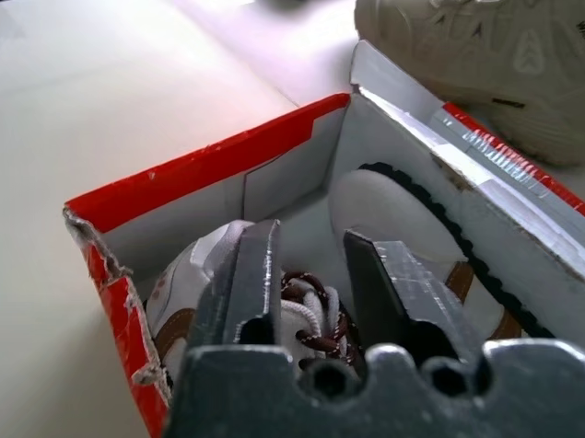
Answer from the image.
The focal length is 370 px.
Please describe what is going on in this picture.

A dark gripper is positioned over an open cardboard box holding a pair of light-coloured shoes with brown details. The box stands on a pale surface, and another beige shoe is partly visible behind it at the top right.

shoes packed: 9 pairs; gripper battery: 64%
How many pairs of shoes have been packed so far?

So far, 9 pairs of shoes have been packed.

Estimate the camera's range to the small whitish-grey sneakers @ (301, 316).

0.13 m, roughly.

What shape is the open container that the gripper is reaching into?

It is a rectangular box with an open top.

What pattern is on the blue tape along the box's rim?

The tape is red, not blue.

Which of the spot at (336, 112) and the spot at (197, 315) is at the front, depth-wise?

The spot at (197, 315) is nearer.

